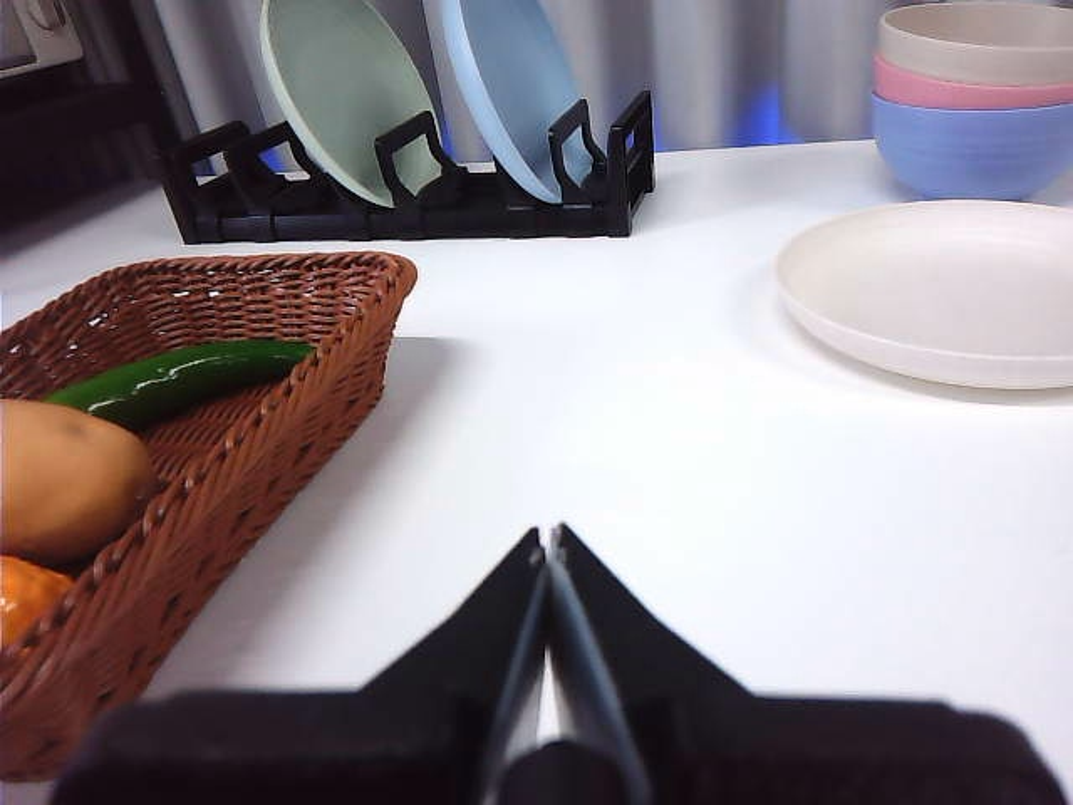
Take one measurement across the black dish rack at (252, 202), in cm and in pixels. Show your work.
Actual span: about 41.4 cm
Edge pixels: (168, 199), (652, 162)
Apparent span = sqrt((652 - 168)^2 + (199 - 162)^2) = 485 px
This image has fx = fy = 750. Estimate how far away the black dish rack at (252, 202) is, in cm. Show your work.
Distance = focal length * actual span / apparent span = 750 * 41.4 / 485 = 64.0 cm
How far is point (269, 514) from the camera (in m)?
0.307
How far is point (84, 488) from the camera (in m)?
0.264
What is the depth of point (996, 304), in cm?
39.8
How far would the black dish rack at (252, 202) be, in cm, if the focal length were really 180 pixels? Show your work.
Distance = focal length * actual span / apparent span = 180 * 41.4 / 485 = 15.4 cm
